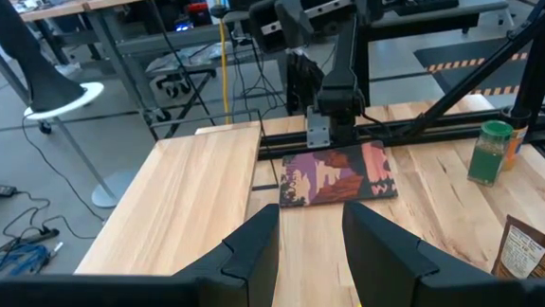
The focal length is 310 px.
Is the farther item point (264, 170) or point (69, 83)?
point (69, 83)

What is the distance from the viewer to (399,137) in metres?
0.644

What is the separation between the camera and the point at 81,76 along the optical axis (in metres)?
3.139

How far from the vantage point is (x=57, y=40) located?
10.505 ft

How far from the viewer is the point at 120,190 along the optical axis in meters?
1.998

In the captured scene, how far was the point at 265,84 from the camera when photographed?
2.761 meters

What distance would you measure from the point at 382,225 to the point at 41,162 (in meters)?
3.108

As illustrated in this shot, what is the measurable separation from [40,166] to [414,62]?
3247mm

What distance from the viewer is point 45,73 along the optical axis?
5.103 ft

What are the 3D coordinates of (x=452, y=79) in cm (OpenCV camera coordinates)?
(139.9, -57.8, 231.9)

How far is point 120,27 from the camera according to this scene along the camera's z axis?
2354 mm

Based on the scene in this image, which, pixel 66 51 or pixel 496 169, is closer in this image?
pixel 496 169

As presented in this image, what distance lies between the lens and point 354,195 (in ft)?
1.812

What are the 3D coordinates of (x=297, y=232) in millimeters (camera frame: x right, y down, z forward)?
(43, 136, 523)

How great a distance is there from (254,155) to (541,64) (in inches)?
20.79

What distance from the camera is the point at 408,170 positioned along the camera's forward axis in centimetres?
58.7

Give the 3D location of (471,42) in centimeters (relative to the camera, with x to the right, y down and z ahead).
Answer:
(187.7, -105.0, 281.0)

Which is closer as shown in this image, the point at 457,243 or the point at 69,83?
the point at 457,243

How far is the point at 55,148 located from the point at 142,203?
282.1 cm

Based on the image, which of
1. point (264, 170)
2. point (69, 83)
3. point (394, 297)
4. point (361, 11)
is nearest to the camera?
point (394, 297)

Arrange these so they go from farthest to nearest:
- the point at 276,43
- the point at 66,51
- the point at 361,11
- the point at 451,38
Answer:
1. the point at 66,51
2. the point at 451,38
3. the point at 276,43
4. the point at 361,11

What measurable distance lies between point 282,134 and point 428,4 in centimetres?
54.6

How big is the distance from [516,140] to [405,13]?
20.16 inches
